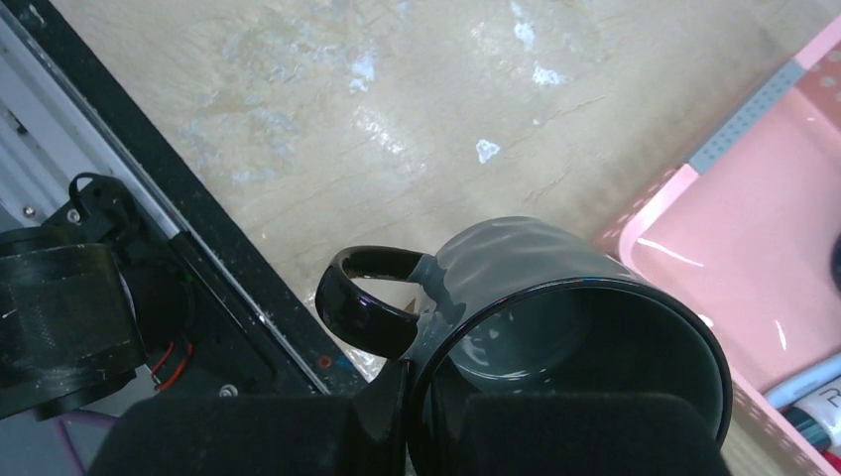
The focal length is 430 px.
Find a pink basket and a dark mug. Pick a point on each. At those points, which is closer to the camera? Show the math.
Pink basket: pixel (728, 232), depth: about 31.4 cm
Dark mug: pixel (541, 319), depth: about 18.8 cm
Comparison: 18.8 < 31.4
Answer: dark mug
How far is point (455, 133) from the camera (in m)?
0.320
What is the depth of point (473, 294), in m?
0.116
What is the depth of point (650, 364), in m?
0.146
